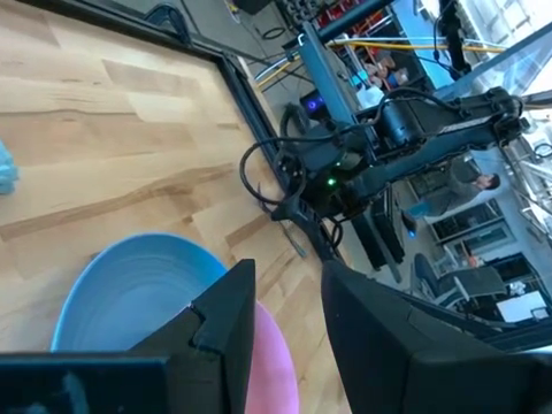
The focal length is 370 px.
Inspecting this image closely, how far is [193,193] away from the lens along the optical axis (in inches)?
21.69

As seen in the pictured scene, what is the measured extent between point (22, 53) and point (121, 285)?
265 mm

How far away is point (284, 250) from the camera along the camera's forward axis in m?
0.760

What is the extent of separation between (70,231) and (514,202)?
15.669 feet

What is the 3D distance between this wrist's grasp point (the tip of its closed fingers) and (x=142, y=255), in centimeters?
29.0

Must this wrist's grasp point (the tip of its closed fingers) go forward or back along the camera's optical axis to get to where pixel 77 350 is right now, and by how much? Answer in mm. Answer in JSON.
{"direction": "forward", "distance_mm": 168}

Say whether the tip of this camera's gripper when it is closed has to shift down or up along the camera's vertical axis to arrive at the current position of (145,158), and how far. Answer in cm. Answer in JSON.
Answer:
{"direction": "up", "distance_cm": 8.5}

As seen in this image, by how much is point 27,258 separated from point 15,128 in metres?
0.127

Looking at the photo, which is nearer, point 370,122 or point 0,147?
point 0,147

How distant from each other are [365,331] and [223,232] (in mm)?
513

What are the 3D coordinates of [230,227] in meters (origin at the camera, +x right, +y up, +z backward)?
(-0.075, -0.033, -0.607)

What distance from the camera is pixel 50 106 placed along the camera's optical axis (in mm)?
376

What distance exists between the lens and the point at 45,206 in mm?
324

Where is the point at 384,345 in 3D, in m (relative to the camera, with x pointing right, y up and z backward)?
(0.019, -0.024, -0.066)

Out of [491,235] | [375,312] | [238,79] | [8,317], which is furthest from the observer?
[491,235]

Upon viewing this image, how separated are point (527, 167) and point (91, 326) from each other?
4527 mm

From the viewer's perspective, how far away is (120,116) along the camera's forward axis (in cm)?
47.1

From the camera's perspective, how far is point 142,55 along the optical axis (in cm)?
59.2

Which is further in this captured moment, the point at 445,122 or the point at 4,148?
the point at 445,122

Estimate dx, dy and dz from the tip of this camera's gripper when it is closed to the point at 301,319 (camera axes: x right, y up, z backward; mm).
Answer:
(43, -187, -580)

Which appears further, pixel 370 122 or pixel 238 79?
pixel 238 79

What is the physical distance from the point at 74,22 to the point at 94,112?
142 mm

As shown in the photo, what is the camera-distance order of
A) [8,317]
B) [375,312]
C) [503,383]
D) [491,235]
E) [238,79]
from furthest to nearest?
[491,235] → [238,79] → [8,317] → [375,312] → [503,383]

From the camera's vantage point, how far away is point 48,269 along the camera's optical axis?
0.302m

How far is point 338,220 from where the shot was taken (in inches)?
31.39

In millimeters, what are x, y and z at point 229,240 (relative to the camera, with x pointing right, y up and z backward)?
(-74, -53, -581)

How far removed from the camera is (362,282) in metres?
0.088
